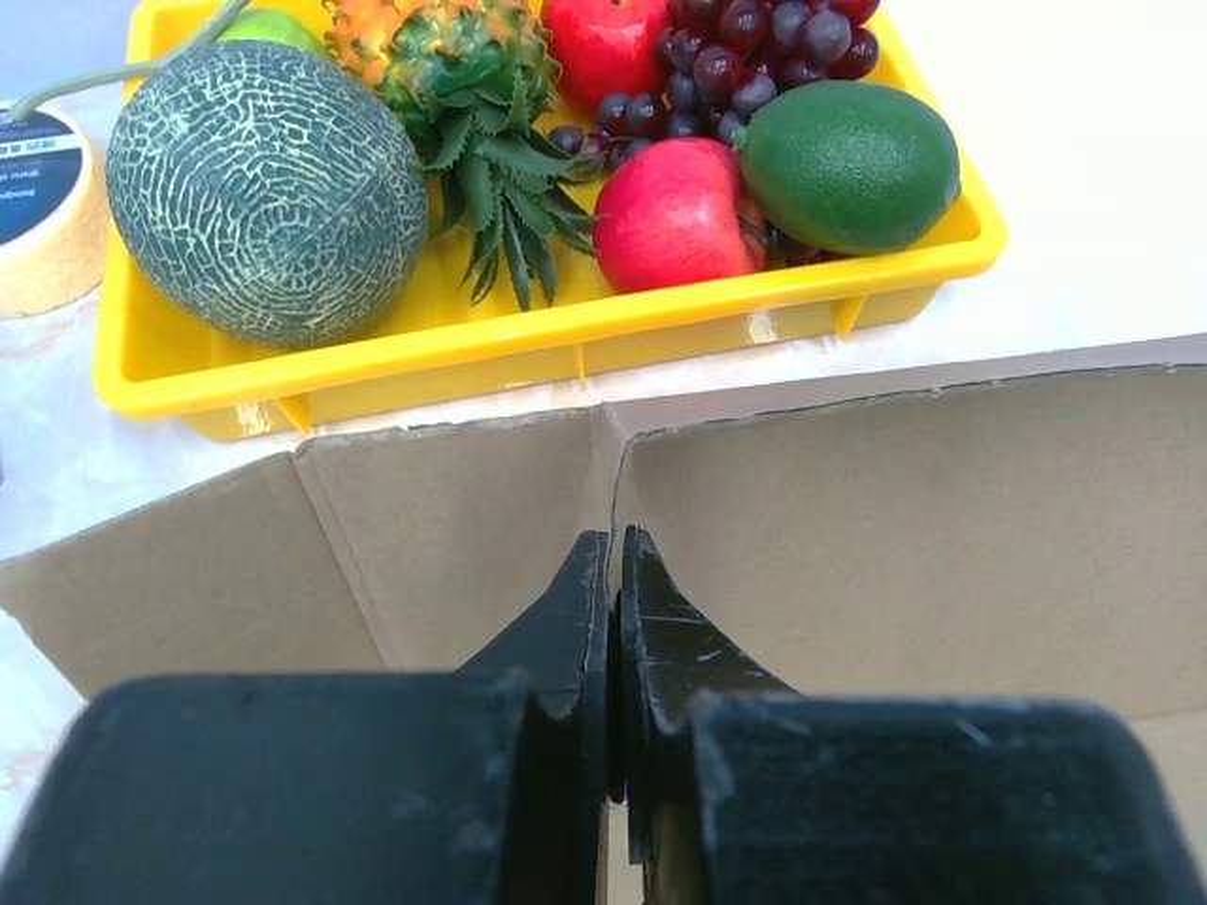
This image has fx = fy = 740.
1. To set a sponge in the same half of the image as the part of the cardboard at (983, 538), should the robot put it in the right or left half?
right
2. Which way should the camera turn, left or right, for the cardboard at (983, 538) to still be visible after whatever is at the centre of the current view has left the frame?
right
